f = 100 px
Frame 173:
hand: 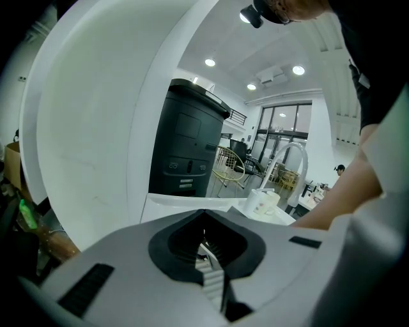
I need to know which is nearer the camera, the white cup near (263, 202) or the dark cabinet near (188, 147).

the white cup

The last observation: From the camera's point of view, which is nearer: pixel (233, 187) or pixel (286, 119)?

pixel (233, 187)

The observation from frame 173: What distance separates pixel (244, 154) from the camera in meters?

roughly 2.16 meters

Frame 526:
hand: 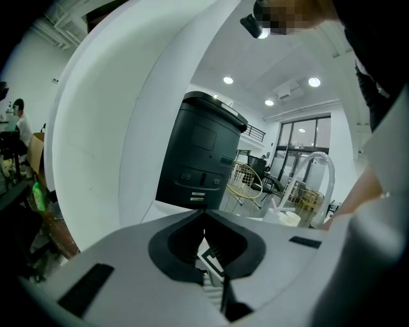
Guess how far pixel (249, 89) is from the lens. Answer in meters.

roughly 4.34 meters

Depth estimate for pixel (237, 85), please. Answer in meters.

roughly 4.37 meters

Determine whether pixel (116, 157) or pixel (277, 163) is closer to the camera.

pixel (116, 157)

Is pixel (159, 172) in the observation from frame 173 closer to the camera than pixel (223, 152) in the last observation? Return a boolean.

true

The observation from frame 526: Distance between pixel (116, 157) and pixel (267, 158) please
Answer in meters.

roughly 6.91 meters

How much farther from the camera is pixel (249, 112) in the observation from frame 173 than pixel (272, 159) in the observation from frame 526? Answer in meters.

0.83 meters

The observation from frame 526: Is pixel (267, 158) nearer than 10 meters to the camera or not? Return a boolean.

true

